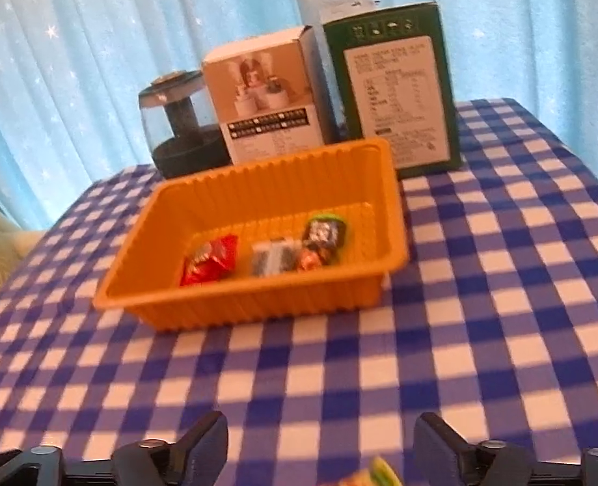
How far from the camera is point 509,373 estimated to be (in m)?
0.31

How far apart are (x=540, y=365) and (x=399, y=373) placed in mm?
104

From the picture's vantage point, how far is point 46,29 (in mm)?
977

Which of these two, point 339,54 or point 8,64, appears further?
point 8,64

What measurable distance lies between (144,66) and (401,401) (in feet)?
3.09

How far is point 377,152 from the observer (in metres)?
0.50

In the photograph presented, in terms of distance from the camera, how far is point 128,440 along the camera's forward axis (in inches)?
13.62

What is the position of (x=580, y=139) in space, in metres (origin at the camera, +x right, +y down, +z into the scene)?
(0.520, -0.209, 0.789)

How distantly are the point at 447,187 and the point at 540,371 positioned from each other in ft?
0.91

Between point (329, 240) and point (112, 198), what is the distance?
1.628ft

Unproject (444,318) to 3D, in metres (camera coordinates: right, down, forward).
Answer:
(0.116, 0.059, 0.372)

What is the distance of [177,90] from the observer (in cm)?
68.0

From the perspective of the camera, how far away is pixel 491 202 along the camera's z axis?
0.48m

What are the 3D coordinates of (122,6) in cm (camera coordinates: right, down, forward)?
(-38.0, -51.9, 91.5)

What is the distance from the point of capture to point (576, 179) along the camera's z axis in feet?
1.56

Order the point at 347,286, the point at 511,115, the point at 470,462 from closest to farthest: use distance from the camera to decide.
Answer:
the point at 470,462 < the point at 347,286 < the point at 511,115

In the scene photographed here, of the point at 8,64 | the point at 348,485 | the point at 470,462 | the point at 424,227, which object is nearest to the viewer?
the point at 470,462

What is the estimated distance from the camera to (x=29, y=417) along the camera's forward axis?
394 mm

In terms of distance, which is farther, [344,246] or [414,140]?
[414,140]

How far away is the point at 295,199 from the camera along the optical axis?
1.788ft

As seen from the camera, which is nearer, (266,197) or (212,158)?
(266,197)

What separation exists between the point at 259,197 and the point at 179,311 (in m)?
0.18

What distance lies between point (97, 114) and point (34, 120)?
10.85 inches
